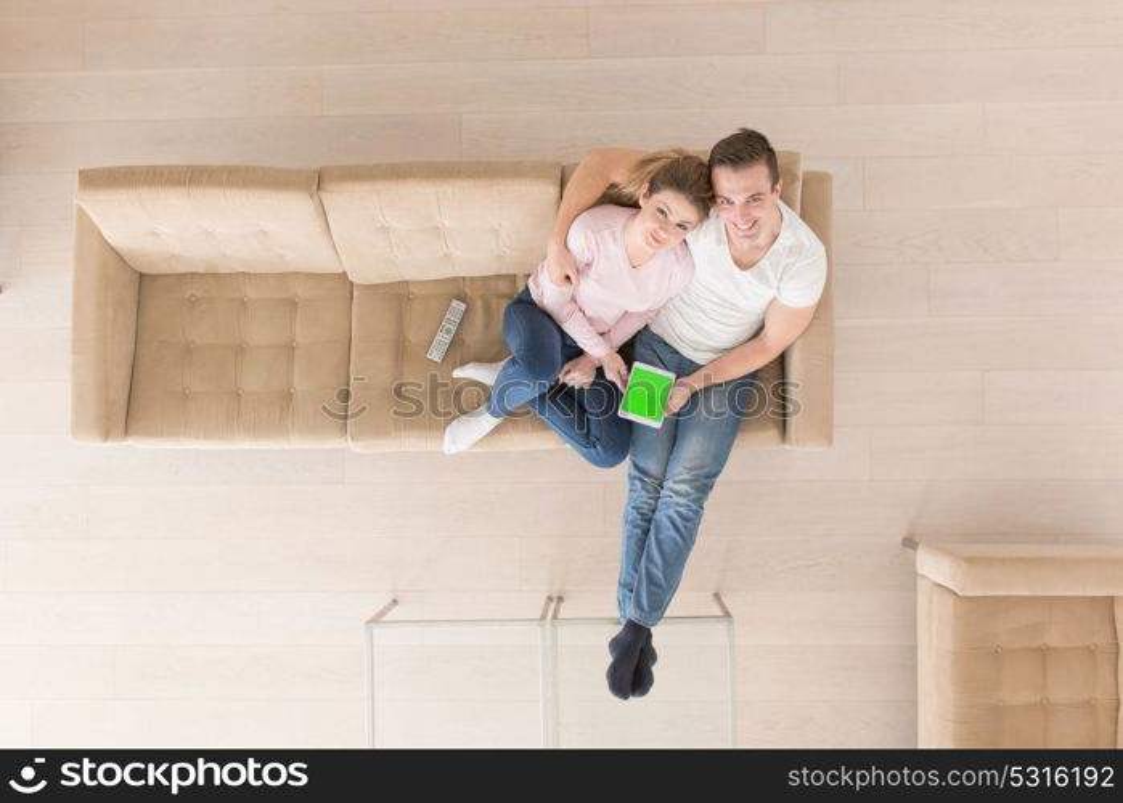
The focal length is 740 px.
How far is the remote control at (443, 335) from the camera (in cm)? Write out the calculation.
Edge pixels: (461, 300), (432, 361)
Actual span across the view ≈ 20.5 cm
Span in the image = √((461 - 432)² + (361 - 300)²) = 68 px
Depth = focal length · actual span / span in the image = 740 · 20.5 / 68 = 223.1 cm
